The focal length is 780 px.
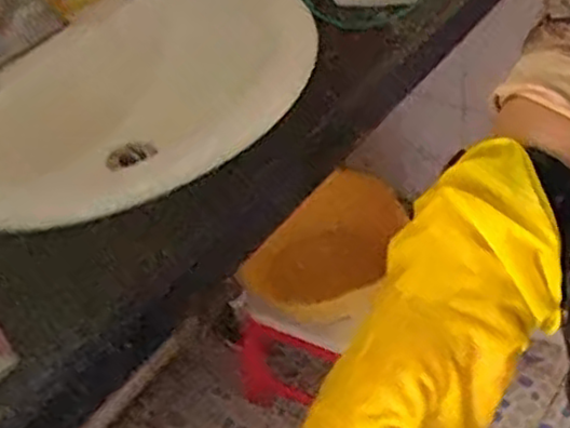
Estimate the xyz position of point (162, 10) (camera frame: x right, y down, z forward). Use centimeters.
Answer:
(-16.0, -27.4, 109.4)

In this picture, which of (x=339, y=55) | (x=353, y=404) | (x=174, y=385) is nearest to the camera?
(x=353, y=404)

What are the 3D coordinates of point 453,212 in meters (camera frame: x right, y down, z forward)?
(0.069, -0.001, 0.311)

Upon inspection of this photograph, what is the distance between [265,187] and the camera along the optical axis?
2.673ft

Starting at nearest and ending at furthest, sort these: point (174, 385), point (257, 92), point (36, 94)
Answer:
point (36, 94), point (257, 92), point (174, 385)

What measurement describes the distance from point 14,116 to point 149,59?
21.1 cm

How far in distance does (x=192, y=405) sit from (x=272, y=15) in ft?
2.258

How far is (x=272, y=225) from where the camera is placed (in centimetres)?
83.9

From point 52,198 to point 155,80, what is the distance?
21.5 cm

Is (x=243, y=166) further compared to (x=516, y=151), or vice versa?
(x=243, y=166)

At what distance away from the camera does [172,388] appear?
54.96 inches

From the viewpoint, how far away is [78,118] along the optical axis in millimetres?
1049

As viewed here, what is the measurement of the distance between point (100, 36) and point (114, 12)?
3.5 centimetres

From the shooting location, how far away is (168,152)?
1136 mm

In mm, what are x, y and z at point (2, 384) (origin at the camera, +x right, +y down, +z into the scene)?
(-210, 130, 624)

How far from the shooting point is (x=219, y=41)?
1198mm

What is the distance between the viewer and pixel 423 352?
0.949 ft

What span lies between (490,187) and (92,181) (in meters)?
0.871

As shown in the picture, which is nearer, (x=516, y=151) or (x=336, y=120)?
(x=516, y=151)

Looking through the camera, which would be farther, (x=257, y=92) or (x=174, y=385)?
(x=174, y=385)

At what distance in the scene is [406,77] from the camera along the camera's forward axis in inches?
37.30

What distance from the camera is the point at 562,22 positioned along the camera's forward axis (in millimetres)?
364

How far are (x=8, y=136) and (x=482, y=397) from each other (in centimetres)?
79.9
